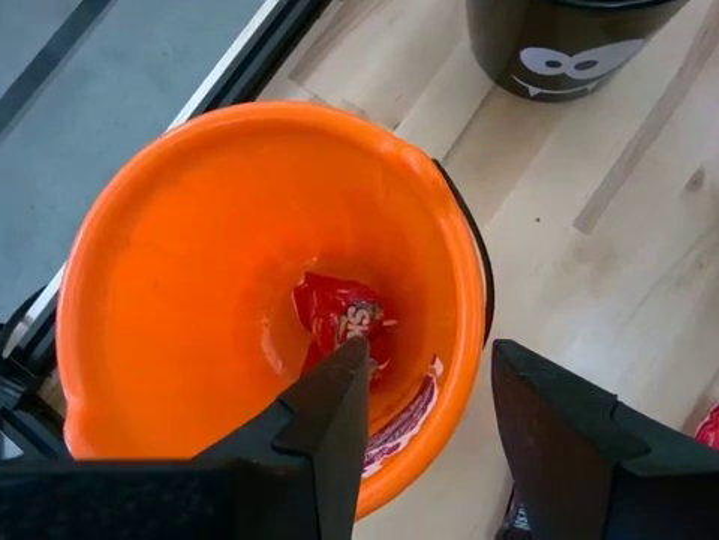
- the spot at (292, 126) or the spot at (187, 303) farther away: spot at (187, 303)
- depth order the orange bucket seen at (161, 225) vs the spot at (390, 168) - farther: orange bucket seen at (161, 225)
- closer to viewer the spot at (325, 414) vs the spot at (436, 413): spot at (325, 414)
- depth to the spot at (337, 342) (centimeters): 28.9
- direct distance the spot at (23, 83)–the orange bucket seen at (161, 225) (centimeters): 155.1
- depth of the spot at (23, 83) (centimeters): 141.7
- Euclidean distance the spot at (292, 126) to the spot at (436, 413) (centimeters): 12.6
